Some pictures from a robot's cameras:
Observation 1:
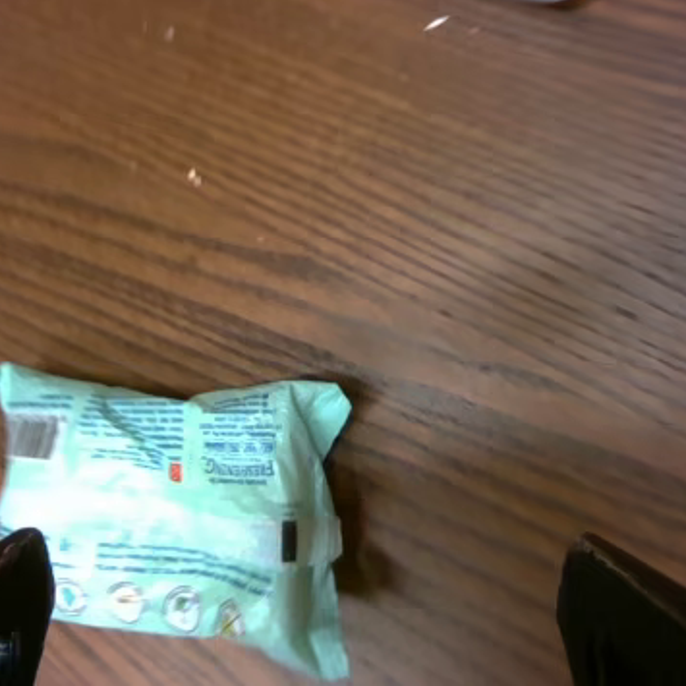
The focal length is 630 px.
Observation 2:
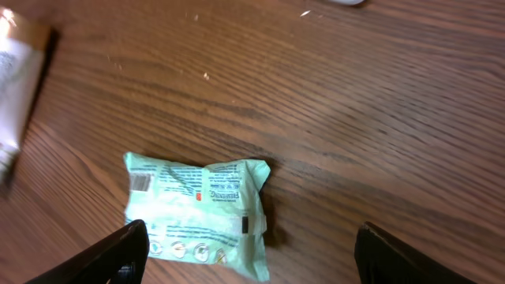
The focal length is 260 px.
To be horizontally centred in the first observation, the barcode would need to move right.
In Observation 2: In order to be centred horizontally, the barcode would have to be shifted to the right.
